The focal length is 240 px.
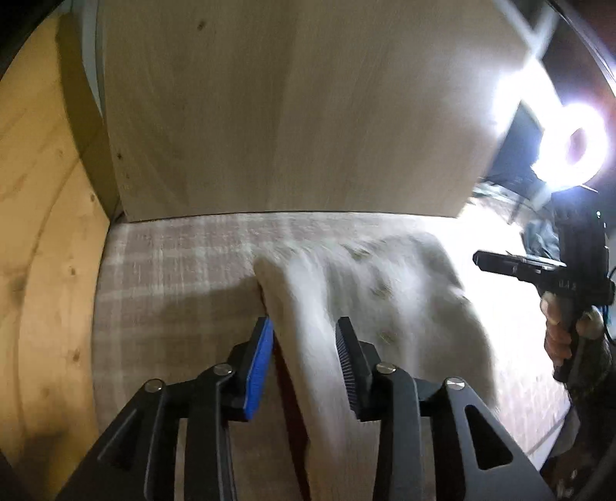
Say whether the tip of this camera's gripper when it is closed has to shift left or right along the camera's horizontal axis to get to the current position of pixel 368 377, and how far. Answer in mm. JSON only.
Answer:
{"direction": "right", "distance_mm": 23}

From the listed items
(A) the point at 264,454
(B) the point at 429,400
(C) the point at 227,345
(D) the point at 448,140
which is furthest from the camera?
(D) the point at 448,140

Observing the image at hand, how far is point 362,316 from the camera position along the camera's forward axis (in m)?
0.183

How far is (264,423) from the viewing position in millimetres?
156

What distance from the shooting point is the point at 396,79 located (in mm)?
191

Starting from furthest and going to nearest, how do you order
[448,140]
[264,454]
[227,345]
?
[448,140] → [227,345] → [264,454]

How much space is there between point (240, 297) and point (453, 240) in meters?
0.351

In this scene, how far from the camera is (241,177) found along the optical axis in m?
0.257

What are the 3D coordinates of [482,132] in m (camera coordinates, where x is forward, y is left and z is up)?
(0.262, -0.290, 0.209)

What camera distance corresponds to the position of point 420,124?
24.3 cm

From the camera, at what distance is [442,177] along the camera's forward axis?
0.326m

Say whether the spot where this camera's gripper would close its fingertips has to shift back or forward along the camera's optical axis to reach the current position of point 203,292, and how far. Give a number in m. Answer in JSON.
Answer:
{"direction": "forward", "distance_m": 0.084}

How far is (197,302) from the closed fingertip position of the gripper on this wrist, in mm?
128

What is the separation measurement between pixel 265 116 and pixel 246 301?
18.5 centimetres

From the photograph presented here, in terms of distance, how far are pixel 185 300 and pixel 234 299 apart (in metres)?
0.050

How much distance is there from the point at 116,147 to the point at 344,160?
0.886 ft

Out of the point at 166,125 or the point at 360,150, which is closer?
the point at 166,125

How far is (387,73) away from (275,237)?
0.229 m

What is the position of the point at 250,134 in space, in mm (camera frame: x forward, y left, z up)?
(218, 57, 131)

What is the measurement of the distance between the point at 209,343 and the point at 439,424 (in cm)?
18.9

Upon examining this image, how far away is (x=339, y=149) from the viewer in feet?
0.842

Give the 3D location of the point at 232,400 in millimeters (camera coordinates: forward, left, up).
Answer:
(65, 24, -46)

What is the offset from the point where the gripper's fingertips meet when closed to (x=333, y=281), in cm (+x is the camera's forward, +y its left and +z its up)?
(6.1, -2.3, 1.8)

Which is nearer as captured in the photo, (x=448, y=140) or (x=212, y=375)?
(x=212, y=375)

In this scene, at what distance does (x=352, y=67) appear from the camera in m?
0.177

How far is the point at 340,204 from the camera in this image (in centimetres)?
32.3

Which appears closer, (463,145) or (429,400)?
(429,400)
